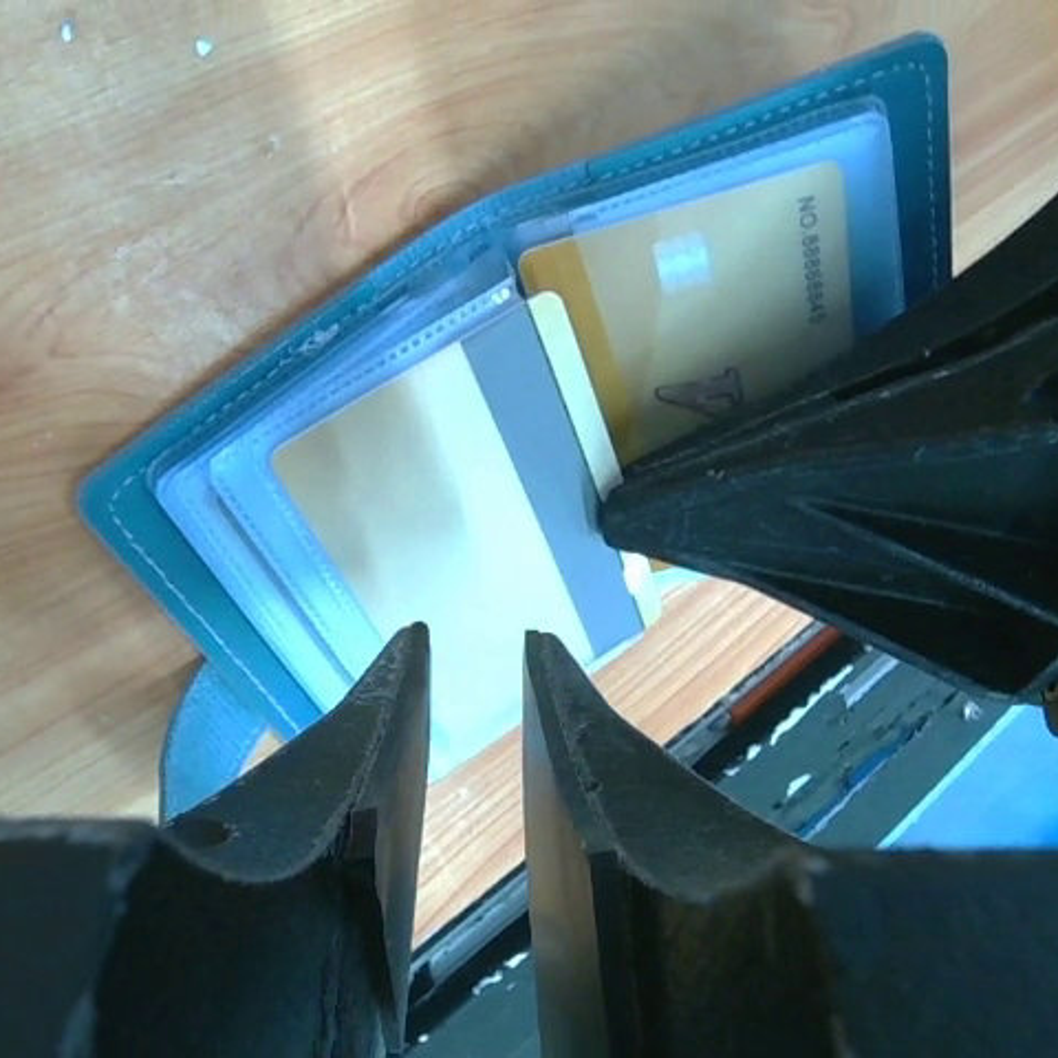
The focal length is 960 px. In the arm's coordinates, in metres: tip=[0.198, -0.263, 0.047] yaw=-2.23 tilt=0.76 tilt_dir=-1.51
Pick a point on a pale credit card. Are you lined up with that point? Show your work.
Pale credit card: pixel (565, 386)
Going straight down, the gripper lands at: (388, 586)
Gap right in the image ~ 0.031 m
Gap up in the image ~ 0.034 m
Image right, in the arm's axes = (cos(yaw), sin(yaw)) = (cos(-2.23), sin(-2.23)) = (-0.612, -0.790)
Image up, in the arm's axes = (-sin(yaw), cos(yaw)) = (0.790, -0.612)
Move = gap right * image right + gap up * image up = 0.031 * (-0.612, -0.790) + 0.034 * (0.790, -0.612) = (0.008, -0.045) m
Goal = tip + move = (0.198, -0.263) + (0.008, -0.045) = (0.206, -0.308) m
Length of the move = sqrt(0.008**2 + (-0.045)**2) = 0.046 m
Lined up (within 0.02 m)? 0.046 >= 0.02, so no
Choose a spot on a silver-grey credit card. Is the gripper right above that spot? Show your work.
Silver-grey credit card: pixel (415, 508)
Going straight down, the gripper lands at: (388, 586)
Gap right in the image ~ 0.004 m
Gap up in the image ~ 0.014 m
Image right, in the arm's axes = (cos(yaw), sin(yaw)) = (cos(-2.23), sin(-2.23)) = (-0.612, -0.790)
Image up, in the arm's axes = (-sin(yaw), cos(yaw)) = (0.790, -0.612)
Move = gap right * image right + gap up * image up = 0.004 * (-0.612, -0.790) + 0.014 * (0.790, -0.612) = (0.009, -0.012) m
Goal = tip + move = (0.198, -0.263) + (0.009, -0.012) = (0.207, -0.275) m
Length of the move = sqrt(0.009**2 + (-0.012)**2) = 0.015 m
Lined up (within 0.02 m)? 0.015 < 0.02, so yes
